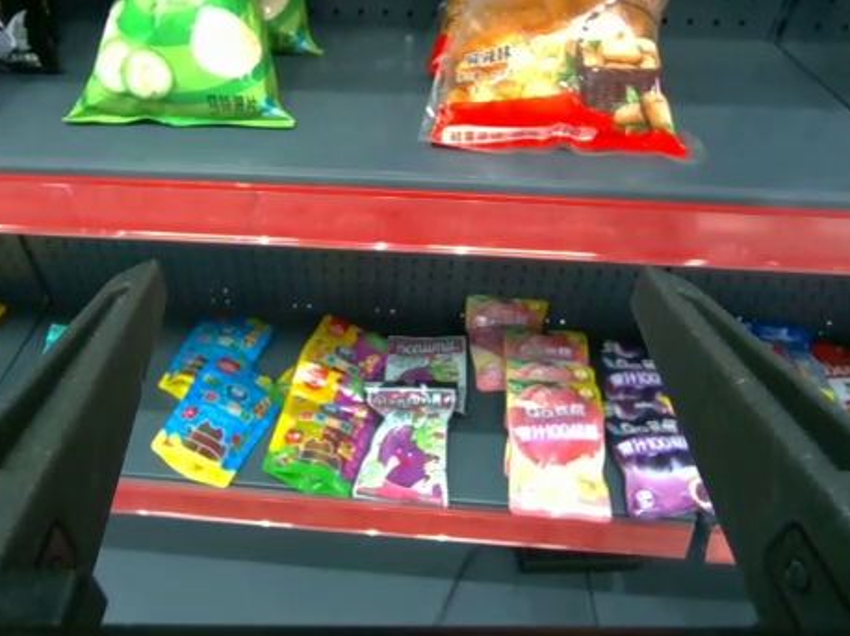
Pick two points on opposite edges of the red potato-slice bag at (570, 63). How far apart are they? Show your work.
True size ~ 14.8 cm
Endpoints: (440, 63), (661, 63)
Apparent size = 661 - 440 = 221 px
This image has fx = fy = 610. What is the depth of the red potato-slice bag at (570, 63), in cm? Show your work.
Depth = focal length * true size / apparent size = 610 * 14.8 / 221 = 40.9 cm
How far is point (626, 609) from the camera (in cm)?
94.8
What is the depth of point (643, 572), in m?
0.98
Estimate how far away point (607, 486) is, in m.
0.68
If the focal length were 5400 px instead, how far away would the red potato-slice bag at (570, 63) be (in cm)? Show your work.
Depth = focal length * true size / apparent size = 5400 * 14.8 / 221 = 361.6 cm
